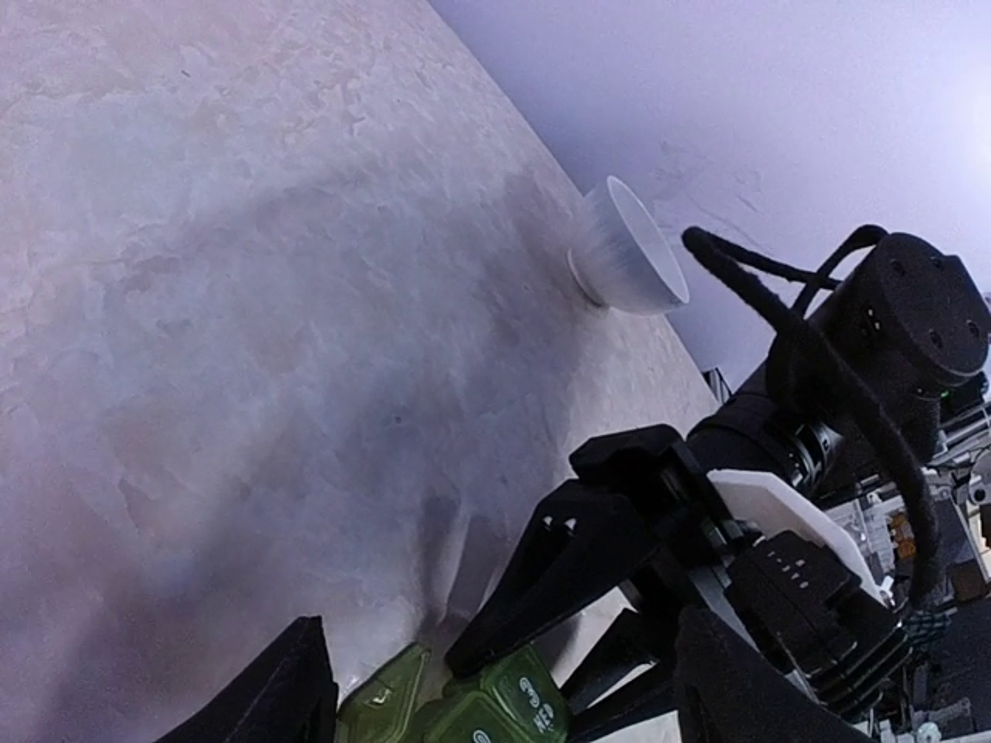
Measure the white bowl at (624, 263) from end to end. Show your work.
True span ≈ 10.0 cm
Edge pixels: (584, 202), (655, 313)
Apparent span = √((655 - 584)² + (313 - 202)²) = 132 px
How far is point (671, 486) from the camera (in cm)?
16.8
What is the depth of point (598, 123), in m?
0.597
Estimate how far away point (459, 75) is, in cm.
45.0
